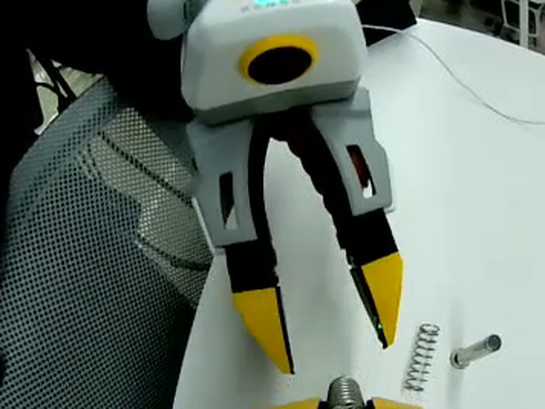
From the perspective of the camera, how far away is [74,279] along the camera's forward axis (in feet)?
0.69

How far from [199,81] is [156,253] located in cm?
21.0

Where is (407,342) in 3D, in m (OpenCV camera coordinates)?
(0.098, 0.102, 0.209)

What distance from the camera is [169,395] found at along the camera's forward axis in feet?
0.86

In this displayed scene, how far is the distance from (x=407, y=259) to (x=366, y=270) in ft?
0.42

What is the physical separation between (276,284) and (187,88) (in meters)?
0.10

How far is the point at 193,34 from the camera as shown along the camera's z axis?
0.10m

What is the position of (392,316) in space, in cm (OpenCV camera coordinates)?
(5.6, 5.3, 13.8)

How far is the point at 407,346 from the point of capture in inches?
8.12

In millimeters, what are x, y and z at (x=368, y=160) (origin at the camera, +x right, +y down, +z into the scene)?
(44, -21, 146)

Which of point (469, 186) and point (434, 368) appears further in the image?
point (469, 186)

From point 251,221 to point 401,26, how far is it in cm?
57.4

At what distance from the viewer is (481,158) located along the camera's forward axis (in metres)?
0.31

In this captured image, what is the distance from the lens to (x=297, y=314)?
23.6cm

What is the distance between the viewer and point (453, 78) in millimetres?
409

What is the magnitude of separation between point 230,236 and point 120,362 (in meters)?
0.18

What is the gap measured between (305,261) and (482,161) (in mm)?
231

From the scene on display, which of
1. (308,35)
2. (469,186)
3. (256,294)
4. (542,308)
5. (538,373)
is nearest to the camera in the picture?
(308,35)

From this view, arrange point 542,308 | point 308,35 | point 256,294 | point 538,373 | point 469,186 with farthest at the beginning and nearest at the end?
point 469,186 > point 542,308 > point 538,373 > point 256,294 > point 308,35

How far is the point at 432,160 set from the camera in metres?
0.31

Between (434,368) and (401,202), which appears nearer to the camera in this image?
(434,368)

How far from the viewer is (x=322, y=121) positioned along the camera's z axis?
0.487ft
